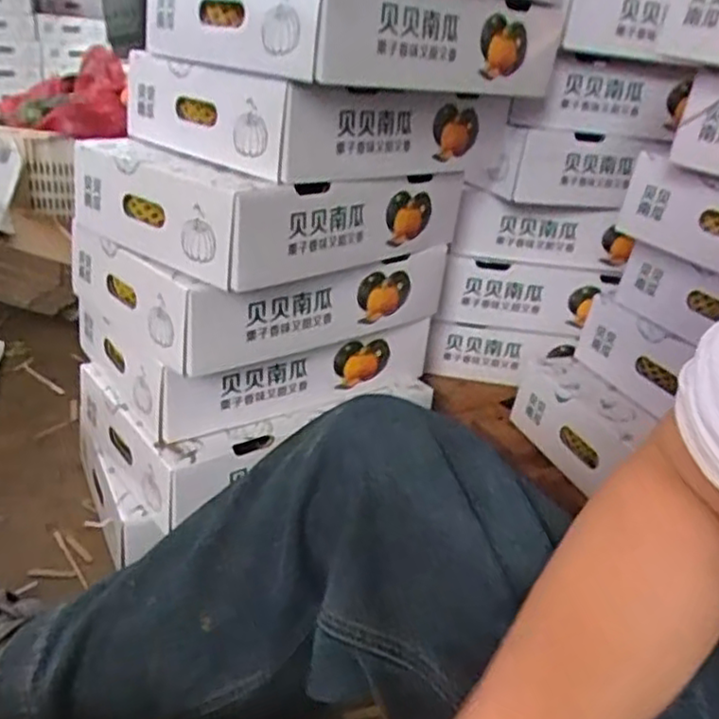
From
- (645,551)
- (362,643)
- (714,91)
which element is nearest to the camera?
(645,551)

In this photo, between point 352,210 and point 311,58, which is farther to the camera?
point 352,210

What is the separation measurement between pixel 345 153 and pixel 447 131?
0.153 meters

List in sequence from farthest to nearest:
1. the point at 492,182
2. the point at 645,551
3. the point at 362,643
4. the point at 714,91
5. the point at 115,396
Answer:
the point at 492,182 > the point at 115,396 > the point at 714,91 > the point at 362,643 > the point at 645,551

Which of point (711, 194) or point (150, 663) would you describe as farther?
point (711, 194)

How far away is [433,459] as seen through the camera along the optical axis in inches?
17.96

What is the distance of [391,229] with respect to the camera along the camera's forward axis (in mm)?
720

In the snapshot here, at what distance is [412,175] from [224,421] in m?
0.324

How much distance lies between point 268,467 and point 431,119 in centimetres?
40.4

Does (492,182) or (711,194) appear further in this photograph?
(492,182)

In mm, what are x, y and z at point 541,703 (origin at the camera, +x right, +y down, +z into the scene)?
(70, 131, 262)

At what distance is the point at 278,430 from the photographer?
0.737 meters

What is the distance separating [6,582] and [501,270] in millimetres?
685

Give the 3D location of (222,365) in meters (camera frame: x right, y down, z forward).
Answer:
(-0.129, 0.006, 0.648)

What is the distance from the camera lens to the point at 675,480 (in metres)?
0.331

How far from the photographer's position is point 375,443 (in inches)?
18.37

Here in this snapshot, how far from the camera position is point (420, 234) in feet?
2.519

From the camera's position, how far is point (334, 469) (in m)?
0.466

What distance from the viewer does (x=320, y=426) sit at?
1.643ft

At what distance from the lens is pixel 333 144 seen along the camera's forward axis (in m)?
0.621

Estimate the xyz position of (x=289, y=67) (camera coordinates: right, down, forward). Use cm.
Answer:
(-5.7, -23.7, 55.6)

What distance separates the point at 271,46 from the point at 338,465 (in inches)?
13.49

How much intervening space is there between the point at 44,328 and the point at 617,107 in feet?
3.295
